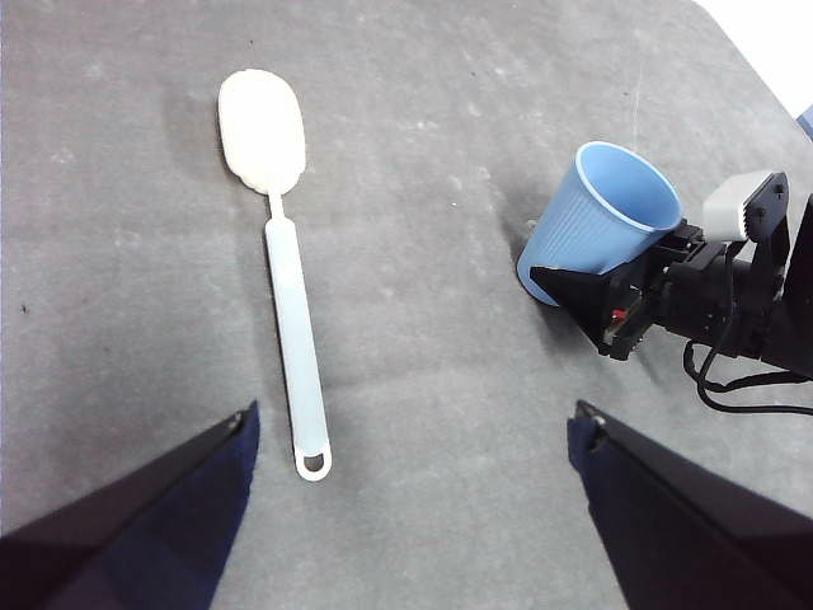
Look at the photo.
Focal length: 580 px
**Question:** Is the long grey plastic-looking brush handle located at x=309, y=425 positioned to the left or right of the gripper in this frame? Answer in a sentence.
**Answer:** Relative to the end effector, the long grey plastic-looking brush handle located at x=309, y=425 falls on the left.

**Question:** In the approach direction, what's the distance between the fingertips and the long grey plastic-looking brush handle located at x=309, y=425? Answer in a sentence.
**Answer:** The forward offset of the long grey plastic-looking brush handle located at x=309, y=425 from the gripper's fingertips along the tool axis is 15.7 cm.

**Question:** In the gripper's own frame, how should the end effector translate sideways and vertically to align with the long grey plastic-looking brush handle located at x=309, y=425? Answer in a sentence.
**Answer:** The sideways and vertical offset from the gripper's axis to the long grey plastic-looking brush handle located at x=309, y=425 is 5.8 cm left and 10.0 cm down.

